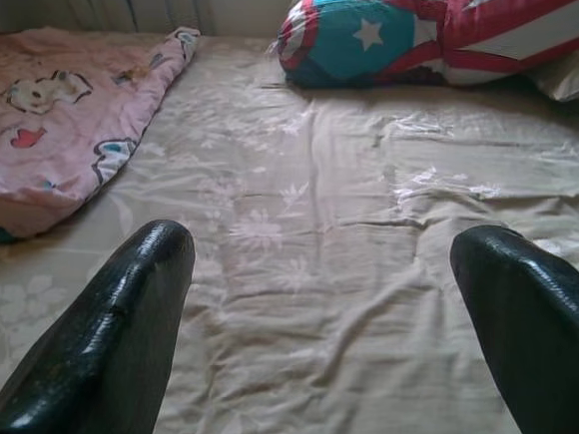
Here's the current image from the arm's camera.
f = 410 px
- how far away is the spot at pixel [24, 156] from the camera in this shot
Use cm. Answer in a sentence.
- Along the camera's viewing axis, the spot at pixel [24, 156] is 68.0 cm out.
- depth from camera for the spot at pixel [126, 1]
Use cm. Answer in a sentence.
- From the viewpoint of this photo, the spot at pixel [126, 1] is 124.4 cm away.
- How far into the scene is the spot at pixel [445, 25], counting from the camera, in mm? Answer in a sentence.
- The spot at pixel [445, 25] is at a depth of 897 mm.
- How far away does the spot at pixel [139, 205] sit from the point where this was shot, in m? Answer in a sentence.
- From the lens, the spot at pixel [139, 205] is about 0.624 m away.
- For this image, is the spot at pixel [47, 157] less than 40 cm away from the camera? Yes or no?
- No
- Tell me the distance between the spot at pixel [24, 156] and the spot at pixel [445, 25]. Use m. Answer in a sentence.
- The vector from the spot at pixel [24, 156] to the spot at pixel [445, 25] has a length of 0.897 m.
